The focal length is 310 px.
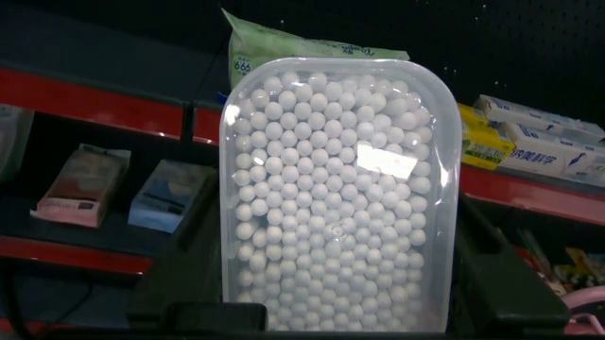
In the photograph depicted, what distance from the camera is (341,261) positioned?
0.101 meters

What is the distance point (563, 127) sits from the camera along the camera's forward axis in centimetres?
43.0

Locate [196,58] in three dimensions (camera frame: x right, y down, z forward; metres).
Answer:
(-0.139, -0.154, 0.414)

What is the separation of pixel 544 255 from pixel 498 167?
70.5 centimetres

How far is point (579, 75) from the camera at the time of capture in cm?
60.9

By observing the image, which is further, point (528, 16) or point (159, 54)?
point (528, 16)

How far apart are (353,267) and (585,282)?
43.62 inches

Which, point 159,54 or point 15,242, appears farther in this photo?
point 15,242

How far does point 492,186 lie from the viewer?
39.5 cm

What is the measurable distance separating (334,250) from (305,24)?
1.805 feet

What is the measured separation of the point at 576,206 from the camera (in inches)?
16.26

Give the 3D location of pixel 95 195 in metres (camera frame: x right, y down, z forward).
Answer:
(-0.444, 0.051, 0.666)

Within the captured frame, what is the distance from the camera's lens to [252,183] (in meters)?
0.102

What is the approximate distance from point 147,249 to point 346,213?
26.05 inches

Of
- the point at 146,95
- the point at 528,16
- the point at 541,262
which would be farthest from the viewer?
the point at 541,262

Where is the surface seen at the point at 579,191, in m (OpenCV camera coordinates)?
(0.379, 0.026, 0.411)

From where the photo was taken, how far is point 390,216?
100 millimetres

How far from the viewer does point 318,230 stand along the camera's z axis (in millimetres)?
100

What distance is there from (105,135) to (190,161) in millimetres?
210

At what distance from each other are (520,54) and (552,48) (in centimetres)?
5.6

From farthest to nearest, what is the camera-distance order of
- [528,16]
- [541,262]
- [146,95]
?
[541,262]
[528,16]
[146,95]

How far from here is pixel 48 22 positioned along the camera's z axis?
40.4 centimetres

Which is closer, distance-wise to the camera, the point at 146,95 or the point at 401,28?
the point at 146,95
